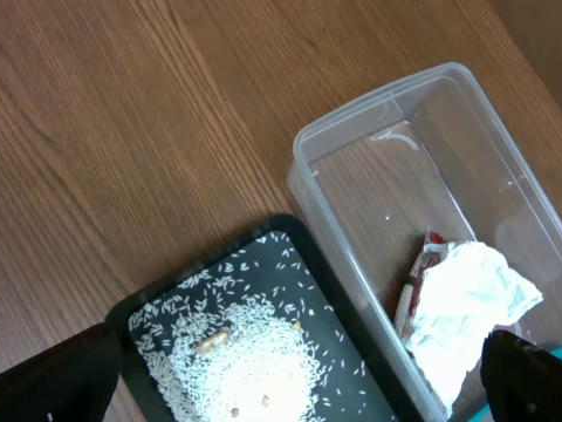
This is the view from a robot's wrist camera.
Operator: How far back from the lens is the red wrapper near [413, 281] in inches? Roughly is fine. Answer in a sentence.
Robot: The red wrapper near [413, 281] sits about 14 inches away.
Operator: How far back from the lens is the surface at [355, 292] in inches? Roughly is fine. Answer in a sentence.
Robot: The surface at [355, 292] sits about 13 inches away.
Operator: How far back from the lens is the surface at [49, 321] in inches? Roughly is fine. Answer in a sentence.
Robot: The surface at [49, 321] sits about 13 inches away.
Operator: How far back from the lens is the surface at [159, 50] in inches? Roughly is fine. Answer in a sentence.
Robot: The surface at [159, 50] sits about 15 inches away.
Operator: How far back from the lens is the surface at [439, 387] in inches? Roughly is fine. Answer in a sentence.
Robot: The surface at [439, 387] sits about 12 inches away.
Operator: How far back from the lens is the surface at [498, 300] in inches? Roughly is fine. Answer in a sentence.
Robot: The surface at [498, 300] sits about 14 inches away.
